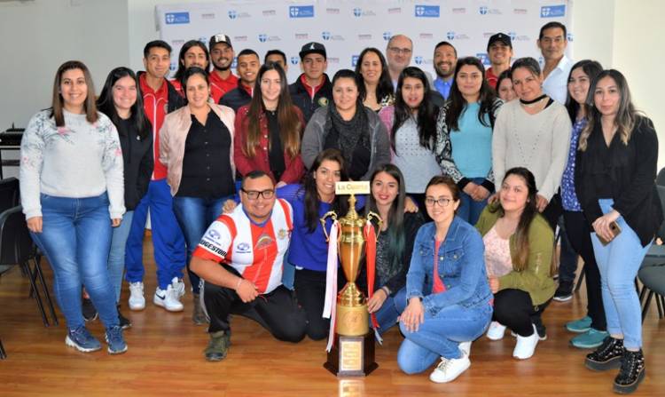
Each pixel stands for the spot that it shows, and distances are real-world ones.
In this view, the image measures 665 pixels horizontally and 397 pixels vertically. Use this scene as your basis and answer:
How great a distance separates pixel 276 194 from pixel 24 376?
60.4 inches

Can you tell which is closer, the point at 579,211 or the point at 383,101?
the point at 579,211

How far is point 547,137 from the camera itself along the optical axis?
11.0 ft

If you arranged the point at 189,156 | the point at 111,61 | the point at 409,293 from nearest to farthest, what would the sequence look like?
the point at 409,293 < the point at 189,156 < the point at 111,61

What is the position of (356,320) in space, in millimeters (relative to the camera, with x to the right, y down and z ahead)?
(115, 574, 2936)

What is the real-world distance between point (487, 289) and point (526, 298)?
0.90ft

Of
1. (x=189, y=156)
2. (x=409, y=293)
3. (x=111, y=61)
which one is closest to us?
(x=409, y=293)

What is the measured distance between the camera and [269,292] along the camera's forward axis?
3.39m

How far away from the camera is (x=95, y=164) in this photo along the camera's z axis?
310cm

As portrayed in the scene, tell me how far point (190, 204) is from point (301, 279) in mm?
779

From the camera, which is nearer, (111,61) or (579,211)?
(579,211)

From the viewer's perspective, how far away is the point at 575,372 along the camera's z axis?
3.00m

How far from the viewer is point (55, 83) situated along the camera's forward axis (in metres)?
3.03

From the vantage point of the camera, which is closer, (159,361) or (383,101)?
(159,361)

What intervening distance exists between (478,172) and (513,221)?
0.49m

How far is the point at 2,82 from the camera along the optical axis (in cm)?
739

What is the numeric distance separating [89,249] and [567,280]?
3.01 metres

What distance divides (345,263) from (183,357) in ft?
3.31

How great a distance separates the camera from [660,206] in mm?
2881

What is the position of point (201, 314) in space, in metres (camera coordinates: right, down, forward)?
(-0.78, 0.69, 3.70)

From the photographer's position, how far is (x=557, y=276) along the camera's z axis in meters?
4.50

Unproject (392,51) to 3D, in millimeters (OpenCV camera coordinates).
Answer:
(420, -1026, 4355)

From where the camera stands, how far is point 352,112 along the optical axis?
3543 mm
